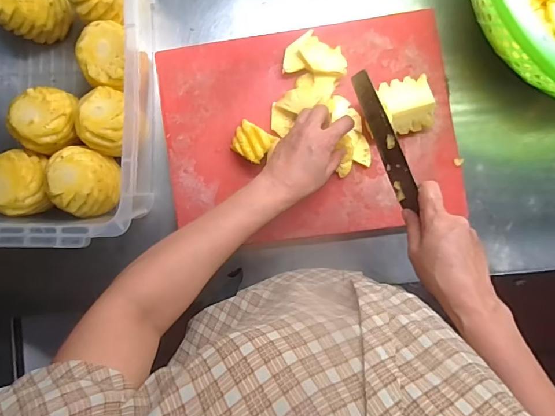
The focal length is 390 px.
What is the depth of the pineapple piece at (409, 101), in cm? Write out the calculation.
Endpoints: (395, 79), (416, 133)
Real size: about 8.0 cm
Size in pixels = sqrt((416 - 395)^2 + (133 - 79)^2) = 58 px
Depth = focal length * real size / size in pixels = 390 * 8.0 / 58 = 53.8 cm
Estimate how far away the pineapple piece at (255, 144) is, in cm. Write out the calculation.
Endpoints: (235, 131), (272, 151)
Real size: about 5.9 cm
Size in pixels = sqrt((272 - 235)^2 + (151 - 131)^2) = 42 px
Depth = focal length * real size / size in pixels = 390 * 5.9 / 42 = 54.8 cm
